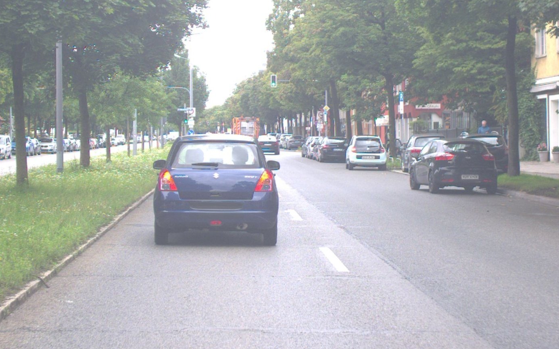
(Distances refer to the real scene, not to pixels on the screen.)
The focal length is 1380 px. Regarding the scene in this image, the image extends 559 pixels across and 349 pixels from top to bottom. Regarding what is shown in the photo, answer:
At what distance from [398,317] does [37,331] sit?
9.78 feet

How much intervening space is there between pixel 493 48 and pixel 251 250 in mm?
46610

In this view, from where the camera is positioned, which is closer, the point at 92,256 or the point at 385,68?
the point at 92,256

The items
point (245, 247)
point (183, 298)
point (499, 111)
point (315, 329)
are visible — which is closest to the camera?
point (315, 329)

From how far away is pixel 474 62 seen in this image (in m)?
61.2

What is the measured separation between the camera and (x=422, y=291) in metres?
13.4

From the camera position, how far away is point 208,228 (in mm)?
17613

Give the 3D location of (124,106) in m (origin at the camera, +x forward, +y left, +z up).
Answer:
(49.42, 5.57, 2.41)

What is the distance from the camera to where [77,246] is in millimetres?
14815

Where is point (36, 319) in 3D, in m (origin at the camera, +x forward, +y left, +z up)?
(11.11, 1.96, -1.16)

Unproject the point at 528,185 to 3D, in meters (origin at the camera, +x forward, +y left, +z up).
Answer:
(36.11, -6.47, -0.28)

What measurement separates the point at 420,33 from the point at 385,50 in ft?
20.8

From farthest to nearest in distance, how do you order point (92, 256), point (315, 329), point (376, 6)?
point (376, 6), point (92, 256), point (315, 329)

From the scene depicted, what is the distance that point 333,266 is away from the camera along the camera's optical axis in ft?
50.9

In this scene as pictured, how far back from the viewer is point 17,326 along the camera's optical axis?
10.7 meters

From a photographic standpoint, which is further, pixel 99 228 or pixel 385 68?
pixel 385 68

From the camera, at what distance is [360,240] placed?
19.4 meters

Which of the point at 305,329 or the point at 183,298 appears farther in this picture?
the point at 183,298

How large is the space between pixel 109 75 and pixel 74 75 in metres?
1.52

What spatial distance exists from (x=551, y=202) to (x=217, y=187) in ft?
46.7

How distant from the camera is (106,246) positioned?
17829mm

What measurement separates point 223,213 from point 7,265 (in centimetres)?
544

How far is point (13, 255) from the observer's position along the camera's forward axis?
1370 cm
